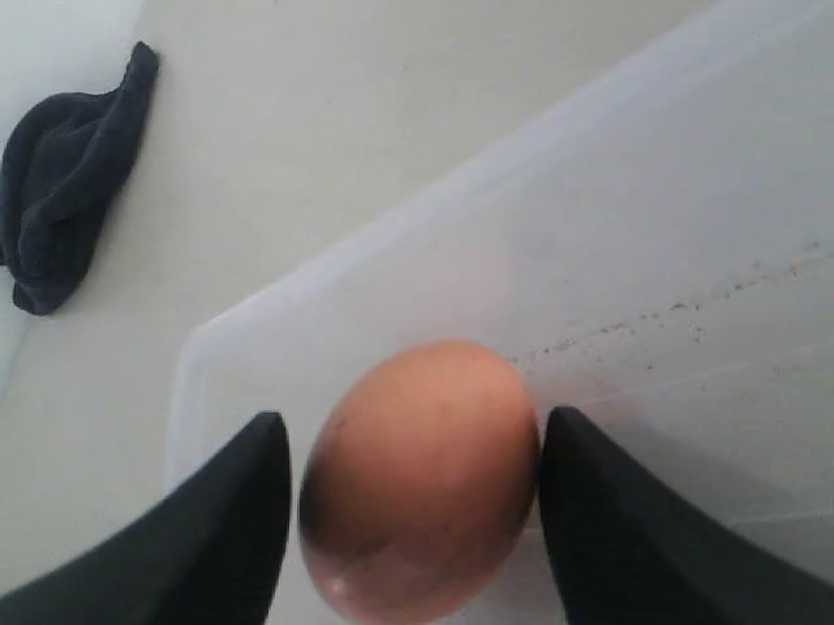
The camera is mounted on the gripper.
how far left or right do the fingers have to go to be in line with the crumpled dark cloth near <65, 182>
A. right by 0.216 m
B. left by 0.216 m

B.

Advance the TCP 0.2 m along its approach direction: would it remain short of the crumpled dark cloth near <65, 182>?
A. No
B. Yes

B.

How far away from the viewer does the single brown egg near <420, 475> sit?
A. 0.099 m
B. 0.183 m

A.

